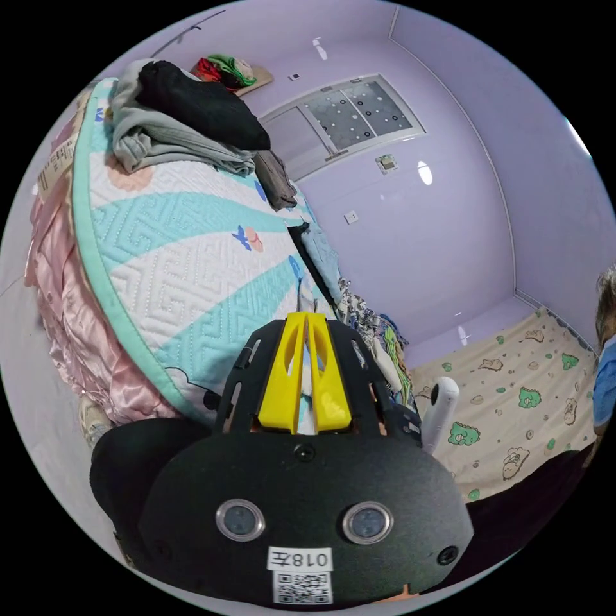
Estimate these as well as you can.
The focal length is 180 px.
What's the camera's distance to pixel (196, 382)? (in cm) 15.7 cm
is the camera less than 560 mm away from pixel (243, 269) Yes
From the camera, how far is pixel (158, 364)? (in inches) 4.9 in
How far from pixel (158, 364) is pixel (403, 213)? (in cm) 206.9 cm
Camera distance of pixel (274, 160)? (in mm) 670 mm
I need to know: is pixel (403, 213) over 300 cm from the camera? No
